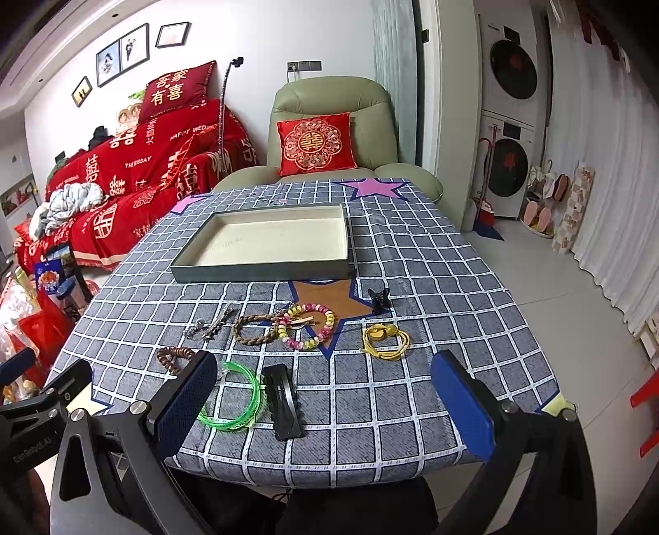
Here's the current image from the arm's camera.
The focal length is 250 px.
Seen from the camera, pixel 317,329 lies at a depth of 299 mm.
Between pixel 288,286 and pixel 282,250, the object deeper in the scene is pixel 282,250.
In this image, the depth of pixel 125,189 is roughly 1480 mm.
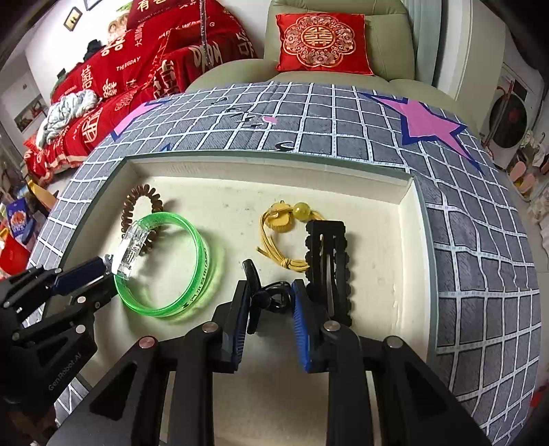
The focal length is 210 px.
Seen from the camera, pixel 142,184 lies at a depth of 202 mm.
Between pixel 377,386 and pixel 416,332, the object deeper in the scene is pixel 416,332.
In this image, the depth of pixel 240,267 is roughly 141 mm.
